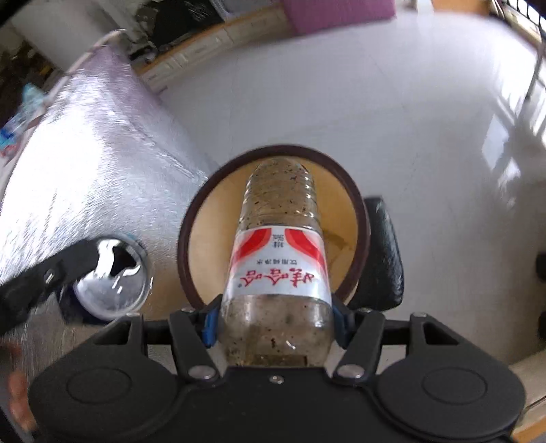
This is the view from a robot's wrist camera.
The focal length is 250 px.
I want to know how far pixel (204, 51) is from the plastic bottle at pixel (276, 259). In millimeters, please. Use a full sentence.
The direct distance between pixel (204, 51) and the plastic bottle at pixel (276, 259) works out to 2082mm.
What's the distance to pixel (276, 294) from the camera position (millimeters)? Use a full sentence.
The distance from the camera to pixel (276, 294) comes out to 98mm.
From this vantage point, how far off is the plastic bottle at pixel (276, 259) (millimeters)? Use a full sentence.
The camera sees the plastic bottle at pixel (276, 259) at a depth of 109mm.
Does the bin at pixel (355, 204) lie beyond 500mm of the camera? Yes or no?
no
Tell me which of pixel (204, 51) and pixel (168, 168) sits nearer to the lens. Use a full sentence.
Of pixel (204, 51) and pixel (168, 168), the shallower in depth is pixel (168, 168).
